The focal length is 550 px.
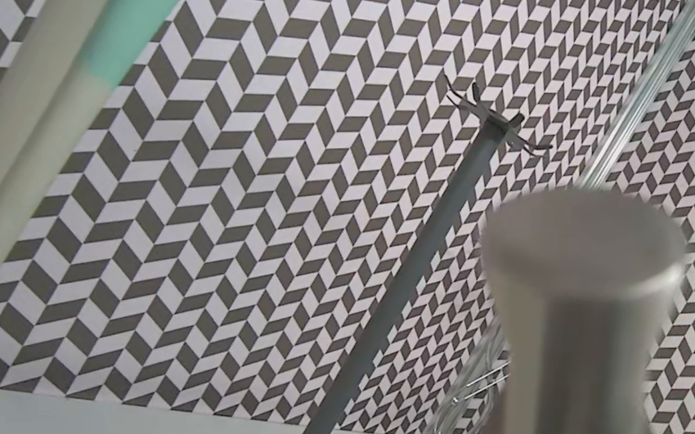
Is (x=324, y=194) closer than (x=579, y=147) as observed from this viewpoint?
Yes

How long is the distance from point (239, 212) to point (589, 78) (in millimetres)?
582

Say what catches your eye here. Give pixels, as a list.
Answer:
- handle [572, 405]

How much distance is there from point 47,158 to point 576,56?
77.3 centimetres

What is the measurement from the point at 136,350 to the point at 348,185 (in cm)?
26.9

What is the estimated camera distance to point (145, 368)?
64.0cm

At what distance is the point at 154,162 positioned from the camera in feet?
1.87

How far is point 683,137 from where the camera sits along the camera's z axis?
0.83 meters

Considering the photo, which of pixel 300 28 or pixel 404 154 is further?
pixel 404 154

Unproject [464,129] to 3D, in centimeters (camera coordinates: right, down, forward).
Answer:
(16.3, -11.1, 75.3)

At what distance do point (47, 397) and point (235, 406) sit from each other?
0.19 meters

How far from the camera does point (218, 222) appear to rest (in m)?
0.62

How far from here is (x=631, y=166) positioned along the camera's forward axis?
88.4 centimetres

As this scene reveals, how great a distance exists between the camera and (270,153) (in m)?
0.62

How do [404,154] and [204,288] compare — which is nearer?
[204,288]

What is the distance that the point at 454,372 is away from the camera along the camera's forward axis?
94.1 cm

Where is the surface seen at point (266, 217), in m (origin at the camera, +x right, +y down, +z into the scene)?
(-0.076, 0.004, 0.646)

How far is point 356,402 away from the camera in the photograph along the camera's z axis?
33.01 inches
